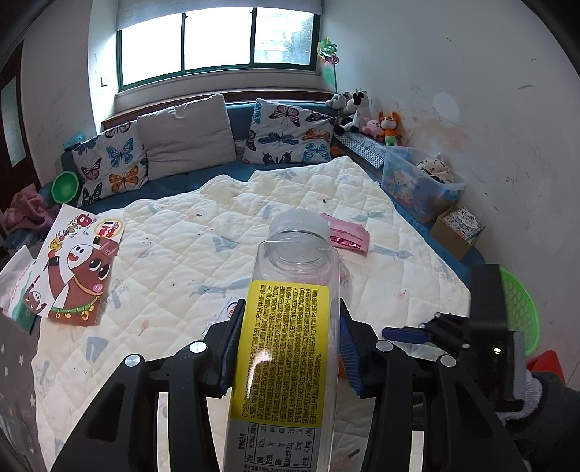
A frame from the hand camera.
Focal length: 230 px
Depth to the spot at [156, 168], please. Answer in a sentence.
The spot at [156, 168] sits about 123.7 centimeters away.
Depth to the spot at [342, 327], please. Answer in a sentence.
The spot at [342, 327] sits about 9.7 centimeters away.
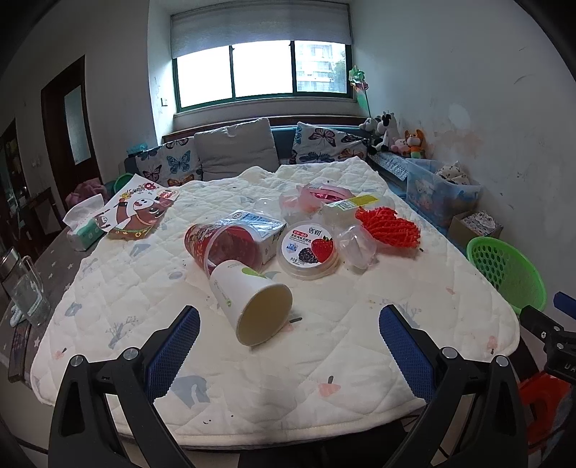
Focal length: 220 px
Depth to the spot at [321, 155], please. Answer in a sentence.
The spot at [321, 155] sits about 157.8 centimeters away.
Depth to the spot at [237, 129], please. Answer in a sentence.
The spot at [237, 129] sits about 149.7 centimeters away.
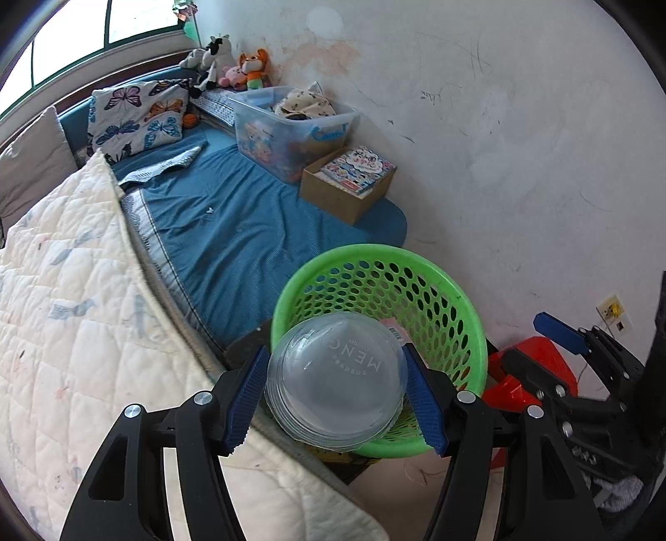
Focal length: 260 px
Depth to the spot at [490, 207], please. Answer in a sentence.
The spot at [490, 207] sits about 65.5 centimeters away.
Depth to the spot at [318, 85], please. Answer in a sentence.
The spot at [318, 85] sits about 76.6 centimeters away.
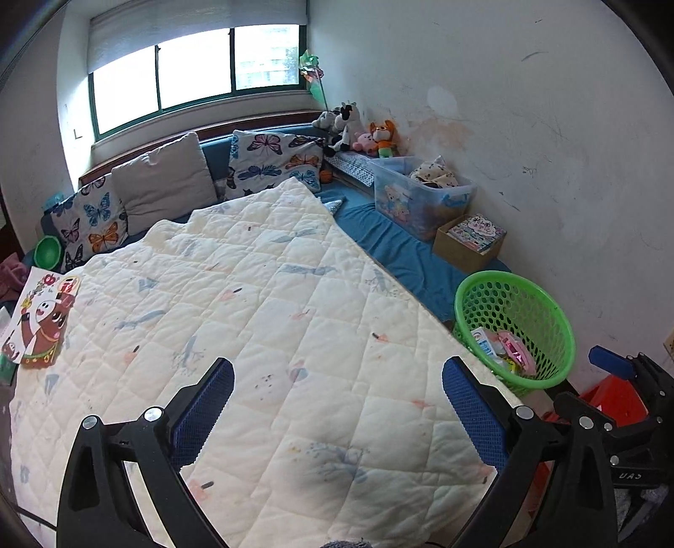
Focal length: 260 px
Depth to the spot at [389, 172], please. Answer in a sentence.
The spot at [389, 172] sits about 101.2 centimeters away.
Depth to the spot at [158, 251], please. Answer in a sentence.
The spot at [158, 251] sits about 44.9 centimeters away.
